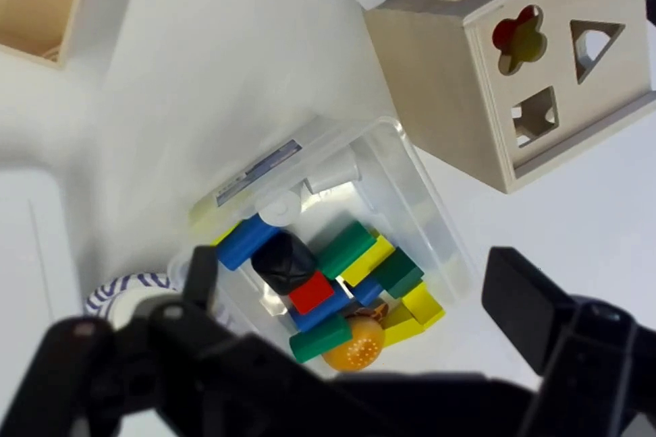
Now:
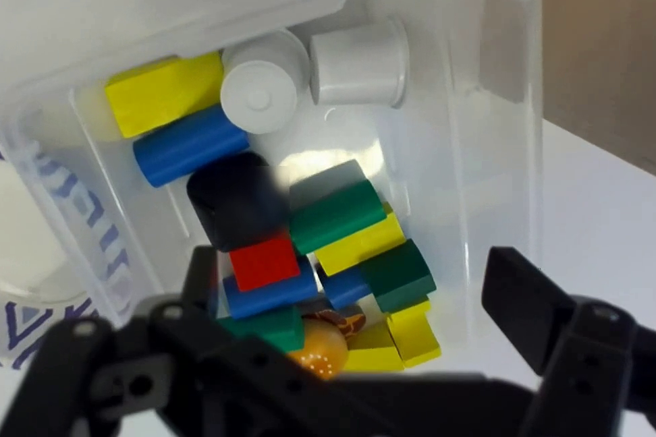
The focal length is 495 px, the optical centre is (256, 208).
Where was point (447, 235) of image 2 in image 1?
[417, 240]
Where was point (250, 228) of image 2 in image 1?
[296, 276]
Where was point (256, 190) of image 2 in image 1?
[293, 253]
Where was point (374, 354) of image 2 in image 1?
[402, 327]
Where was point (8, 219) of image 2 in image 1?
hidden
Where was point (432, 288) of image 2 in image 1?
[422, 273]
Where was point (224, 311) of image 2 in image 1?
[294, 330]
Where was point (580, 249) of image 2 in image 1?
[516, 213]
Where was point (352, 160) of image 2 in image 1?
[344, 209]
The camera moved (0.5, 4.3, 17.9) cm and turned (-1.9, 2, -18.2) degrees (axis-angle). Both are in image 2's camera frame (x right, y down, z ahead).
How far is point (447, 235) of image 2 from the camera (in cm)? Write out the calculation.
In image 1: (417, 240)
Lens distortion: small
Corrected for the turn = (417, 240) rotated by (1.9, -2, 18.2) degrees = (383, 269)
Parallax in x = 383 - 447 = -64 px
Pixels from centre = 383 - 256 = 127 px
Depth = (focal length * move right - pixels from centre * move ahead) / parallax = (495 * 0.5 - 127 * 17.9) / (-64) = (247.5 - 2273.3) / (-64) = -2025.8 / (-64) = 31.7 cm
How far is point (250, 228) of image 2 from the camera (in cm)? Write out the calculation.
In image 1: (296, 276)
Lens distortion: small
Corrected for the turn = (296, 276) rotated by (1.9, -2, 18.2) degrees = (258, 266)
Parallax in y = 266 - 228 = 38 px
Pixels from centre = 266 - 208 = 58 px
Depth = (focal length * move down - pixels from centre * move ahead) / parallax = (495 * 4.3 - 58 * 17.9) / 38 = (2128.5 - 1038.2) / 38 = 1090.3 / 38 = 28.7 cm
